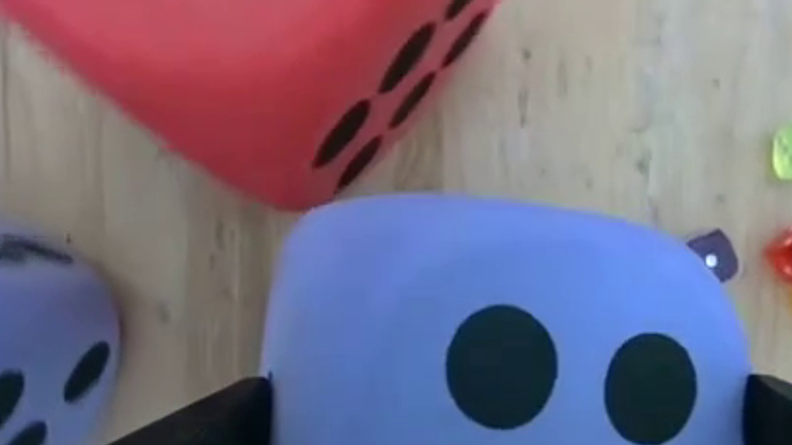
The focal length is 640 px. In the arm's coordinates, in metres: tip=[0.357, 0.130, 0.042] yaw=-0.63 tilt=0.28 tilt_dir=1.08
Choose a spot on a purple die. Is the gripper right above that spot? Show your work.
Purple die: pixel (504, 430)
Spot straight below the gripper: (504, 407)
Error right in the picture ≈ -0.002 m
Error up in the picture ≈ 0.002 m
Picture right, in the arm's axes = (cos(yaw), sin(yaw)) = (cos(-0.63), sin(-0.63)) = (0.808, -0.589)
Picture up, in the arm's axes = (-sin(yaw), cos(yaw)) = (0.589, 0.808)
Move = error right * picture right + error up * picture up = -0.002 * (0.808, -0.589) + 0.002 * (0.589, 0.808) = (0.000, 0.003) m
Goal = tip + move = (0.357, 0.130) + (0.000, 0.003) = (0.357, 0.133) m
Distance to move = sqrt(0.000^2 + 0.003^2) = 0.003 m
Lined up (within 0.02 m)? 0.003 < 0.02, so yes
